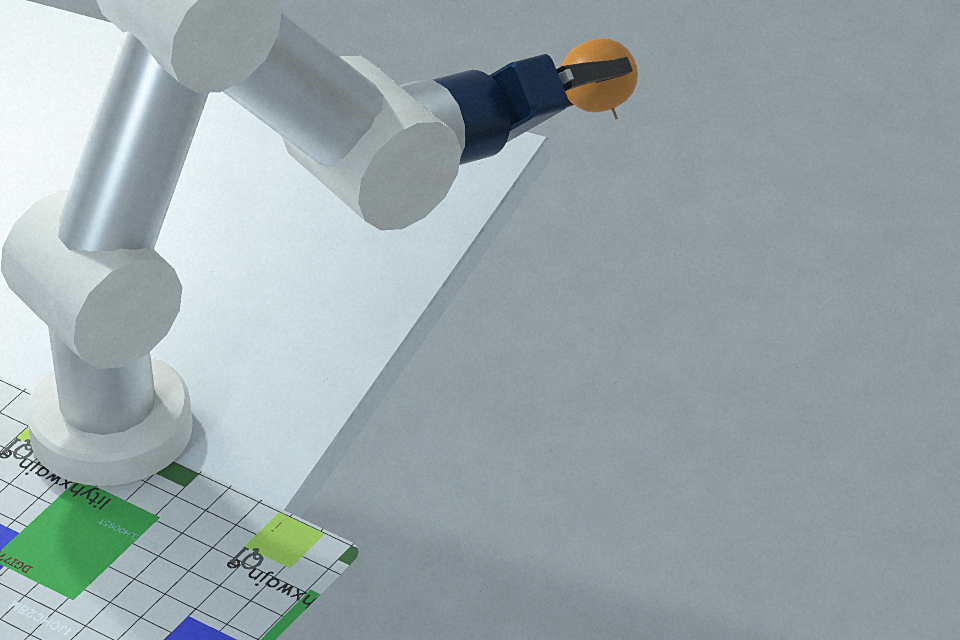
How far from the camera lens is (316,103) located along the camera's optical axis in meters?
3.57

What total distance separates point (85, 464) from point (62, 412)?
0.06 meters

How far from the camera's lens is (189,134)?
3.53 m

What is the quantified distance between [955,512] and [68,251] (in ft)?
4.87

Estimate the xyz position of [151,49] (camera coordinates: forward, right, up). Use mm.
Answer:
(3473, -254, 209)

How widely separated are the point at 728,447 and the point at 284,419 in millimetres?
1210

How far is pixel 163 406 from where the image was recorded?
3.69m

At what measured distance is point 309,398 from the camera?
373.9cm

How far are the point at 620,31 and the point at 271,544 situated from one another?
1898 millimetres

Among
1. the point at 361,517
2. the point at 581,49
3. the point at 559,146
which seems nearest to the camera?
the point at 581,49

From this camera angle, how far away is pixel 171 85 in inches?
137.46

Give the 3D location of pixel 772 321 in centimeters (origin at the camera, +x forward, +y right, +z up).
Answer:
(500.0, 32.6, -0.2)

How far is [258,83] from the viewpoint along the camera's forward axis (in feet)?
11.60

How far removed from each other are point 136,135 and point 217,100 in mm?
534

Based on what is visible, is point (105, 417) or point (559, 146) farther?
point (559, 146)

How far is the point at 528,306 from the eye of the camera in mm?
5036

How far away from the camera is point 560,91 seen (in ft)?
12.26

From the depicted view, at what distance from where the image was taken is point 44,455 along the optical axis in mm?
3674

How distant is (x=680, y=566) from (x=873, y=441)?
0.924ft

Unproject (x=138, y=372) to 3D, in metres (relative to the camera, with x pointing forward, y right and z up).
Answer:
(3.641, -0.277, -0.043)

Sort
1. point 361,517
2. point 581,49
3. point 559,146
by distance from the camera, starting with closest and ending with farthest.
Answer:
1. point 581,49
2. point 361,517
3. point 559,146

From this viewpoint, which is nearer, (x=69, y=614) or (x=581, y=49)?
(x=69, y=614)
